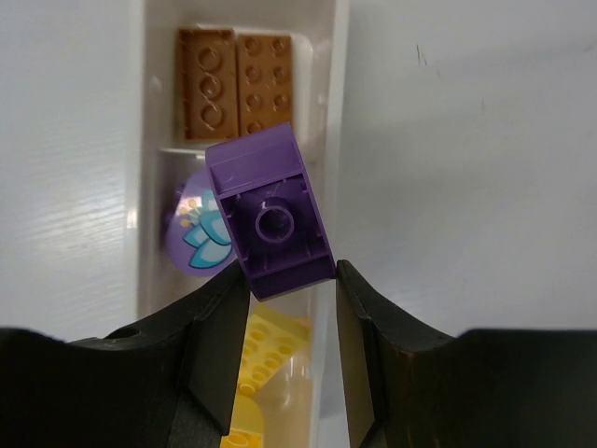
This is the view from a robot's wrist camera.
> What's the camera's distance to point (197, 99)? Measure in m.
0.212 m.
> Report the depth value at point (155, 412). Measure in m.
I'd say 0.061 m.
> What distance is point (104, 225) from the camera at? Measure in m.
The camera is 0.227 m from point (104, 225).
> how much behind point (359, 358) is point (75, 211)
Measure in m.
The gap is 0.149 m.
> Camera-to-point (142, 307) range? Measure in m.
It's 0.183 m away.
